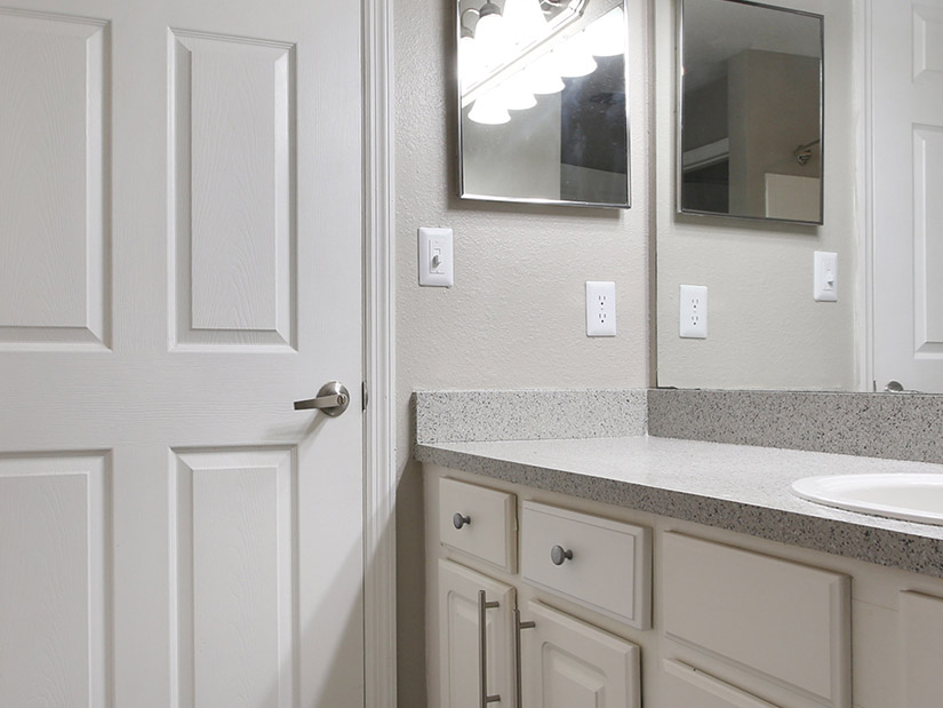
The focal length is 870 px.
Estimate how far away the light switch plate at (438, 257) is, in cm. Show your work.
Edges: (435, 227), (436, 286)
Real size ≈ 11.8 cm
Size in the image = √((436 − 435)² + (286 − 227)²) = 59 px
Depth = focal length × real size ÷ size in the image = 870 × 11.8 ÷ 59 = 174.0 cm
